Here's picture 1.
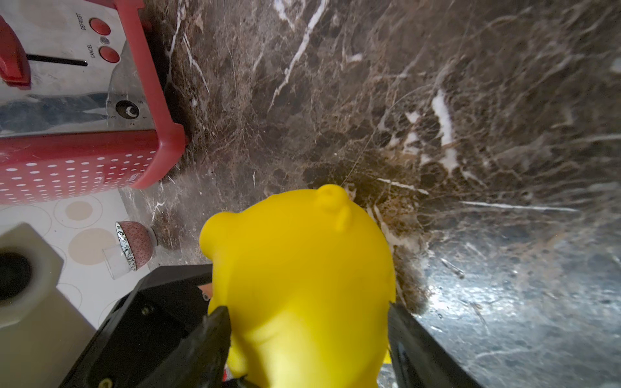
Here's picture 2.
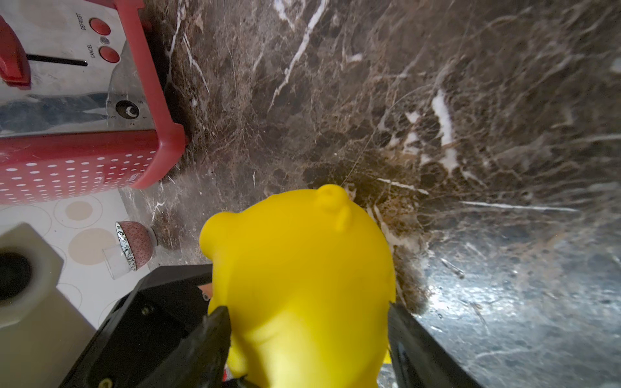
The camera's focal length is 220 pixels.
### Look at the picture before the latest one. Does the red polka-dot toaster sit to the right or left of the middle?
left

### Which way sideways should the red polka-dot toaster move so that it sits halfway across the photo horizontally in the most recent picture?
right

